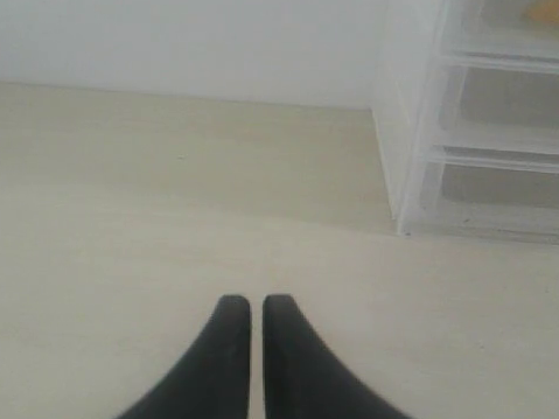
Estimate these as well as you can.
From the viewpoint of this photo, the spot at pixel (x=413, y=242) is 18.3 inches away.
The 3D distance between the spot at pixel (x=243, y=335) and the spot at pixel (x=176, y=198) comes to 15.7 inches.
The extra depth of the spot at pixel (x=176, y=198) over the spot at pixel (x=243, y=335) is 15.3 inches.
Relative to the camera, the spot at pixel (x=292, y=117) is deeper than the spot at pixel (x=69, y=175) by 5.6 inches.
In this photo, of the spot at pixel (x=392, y=23) and the spot at pixel (x=361, y=283), the one closer to the camera is the spot at pixel (x=361, y=283).
